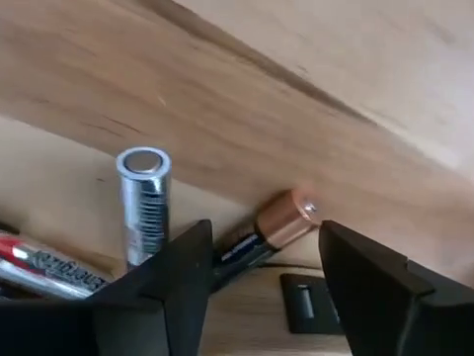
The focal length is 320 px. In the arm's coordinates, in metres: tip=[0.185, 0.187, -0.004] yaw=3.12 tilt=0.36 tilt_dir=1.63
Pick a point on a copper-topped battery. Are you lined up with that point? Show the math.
Copper-topped battery: pixel (264, 232)
Spot straight below the gripper: (270, 234)
Error right in the image ≈ -0.003 m
Error up in the image ≈ 0.003 m
Image right, in the arm's axes = (cos(yaw), sin(yaw)) = (cos(3.12), sin(3.12)) = (-1.000, 0.022)
Image up, in the arm's axes = (-sin(yaw), cos(yaw)) = (-0.022, -1.000)
Move = error right × image right + error up × image up = -0.003 × (-1.000, 0.022) + 0.003 × (-0.022, -1.000) = (0.003, -0.003) m
Target = tip + move = (0.185, 0.187) + (0.003, -0.003) = (0.188, 0.184) m
Length of the move = √(0.003² + (-0.003)²) = 0.004 m
Lined up (within 0.02 m)? 0.004 < 0.02, so yes
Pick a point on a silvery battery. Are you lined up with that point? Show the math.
Silvery battery: pixel (141, 198)
Spot straight below the gripper: (270, 234)
Error right in the image ≈ -0.037 m
Error up in the image ≈ 0.025 m
Image right, in the arm's axes = (cos(yaw), sin(yaw)) = (cos(3.12), sin(3.12)) = (-1.000, 0.022)
Image up, in the arm's axes = (-sin(yaw), cos(yaw)) = (-0.022, -1.000)
Move = error right × image right + error up × image up = -0.037 × (-1.000, 0.022) + 0.025 × (-0.022, -1.000) = (0.036, -0.026) m
Target = tip + move = (0.185, 0.187) + (0.036, -0.026) = (0.221, 0.161) m
Length of the move = √(0.036² + (-0.026)²) = 0.044 m
Lined up (within 0.02 m)? 0.044 ≥ 0.02, so no
